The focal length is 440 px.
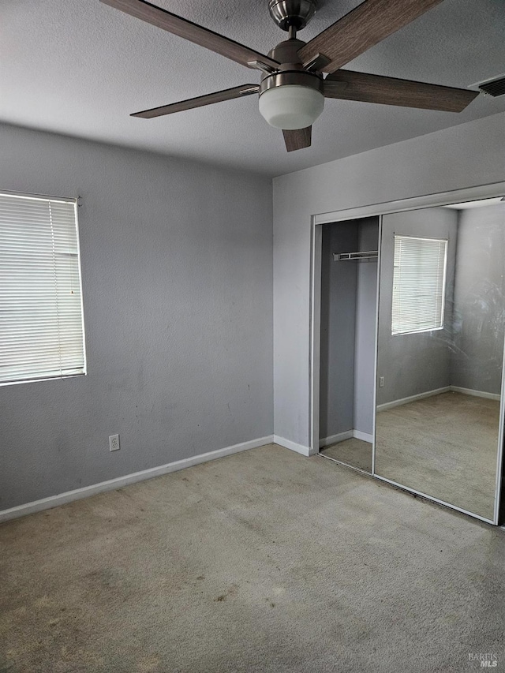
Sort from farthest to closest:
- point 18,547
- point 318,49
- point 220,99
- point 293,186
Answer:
point 293,186, point 18,547, point 220,99, point 318,49

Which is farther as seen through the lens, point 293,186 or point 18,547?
point 293,186

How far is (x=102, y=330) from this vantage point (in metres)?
3.18

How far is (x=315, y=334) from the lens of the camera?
3883 millimetres

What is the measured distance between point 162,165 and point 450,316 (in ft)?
7.74

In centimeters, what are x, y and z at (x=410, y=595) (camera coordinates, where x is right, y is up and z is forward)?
(77, -125, 215)

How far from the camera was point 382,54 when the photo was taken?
184 cm

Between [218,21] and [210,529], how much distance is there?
262 centimetres

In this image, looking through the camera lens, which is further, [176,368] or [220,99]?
[176,368]

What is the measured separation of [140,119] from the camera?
2.60 meters

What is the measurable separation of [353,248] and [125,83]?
259 centimetres

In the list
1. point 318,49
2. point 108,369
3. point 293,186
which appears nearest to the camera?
point 318,49

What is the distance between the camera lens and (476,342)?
283cm

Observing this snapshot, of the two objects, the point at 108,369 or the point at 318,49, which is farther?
the point at 108,369

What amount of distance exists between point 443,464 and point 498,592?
3.22 feet

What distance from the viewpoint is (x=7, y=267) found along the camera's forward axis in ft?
9.14

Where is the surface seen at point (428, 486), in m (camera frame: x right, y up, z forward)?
(1.23, -1.05, 3.12)

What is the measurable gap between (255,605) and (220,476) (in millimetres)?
1451

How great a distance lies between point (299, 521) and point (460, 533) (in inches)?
38.0

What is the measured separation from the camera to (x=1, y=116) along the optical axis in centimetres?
254

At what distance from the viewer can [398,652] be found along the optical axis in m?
1.83

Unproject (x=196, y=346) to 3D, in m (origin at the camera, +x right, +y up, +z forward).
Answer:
(-0.47, -0.08, 3.68)

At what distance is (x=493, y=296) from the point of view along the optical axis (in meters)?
2.71
